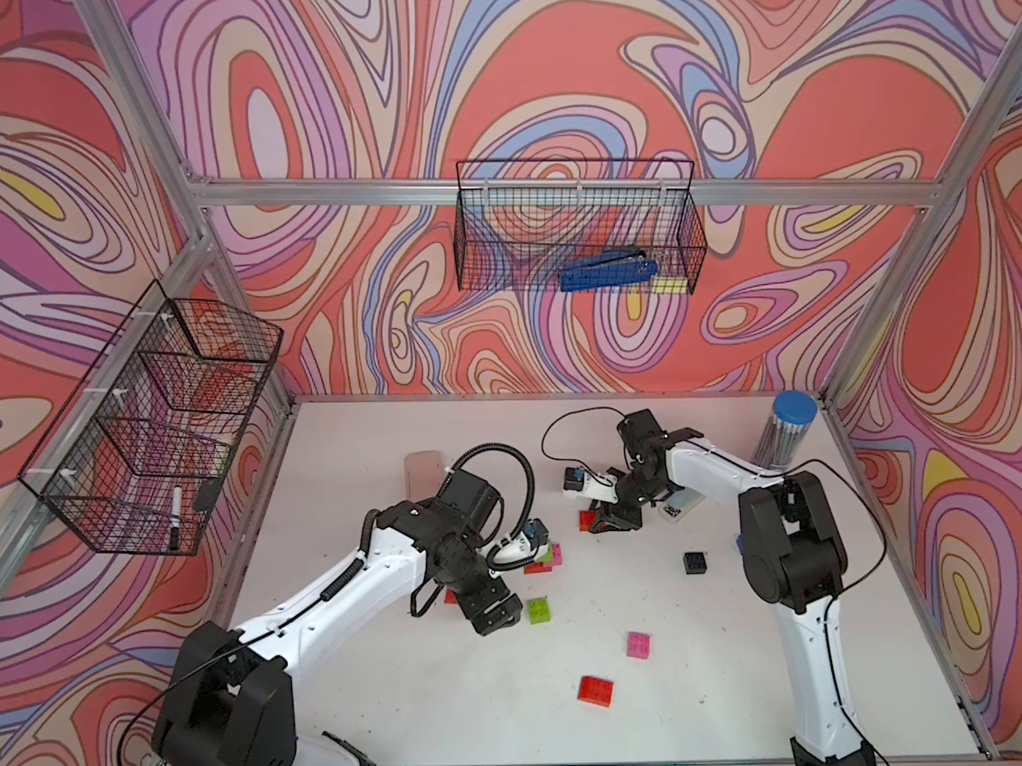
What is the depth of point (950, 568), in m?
0.921
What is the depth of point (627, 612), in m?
0.924
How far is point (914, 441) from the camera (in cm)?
100.6
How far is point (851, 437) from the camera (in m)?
1.214
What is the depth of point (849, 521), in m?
0.630
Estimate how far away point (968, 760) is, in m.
0.810
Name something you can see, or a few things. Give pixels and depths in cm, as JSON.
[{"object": "red lego brick", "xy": [601, 692], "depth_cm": 83.1}, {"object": "magenta lego brick", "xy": [638, 645], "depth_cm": 87.3}]
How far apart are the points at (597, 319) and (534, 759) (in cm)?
77.4
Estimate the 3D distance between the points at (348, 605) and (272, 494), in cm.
66.9
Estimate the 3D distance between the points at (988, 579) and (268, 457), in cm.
127.7
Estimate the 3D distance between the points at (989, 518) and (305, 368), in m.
1.229
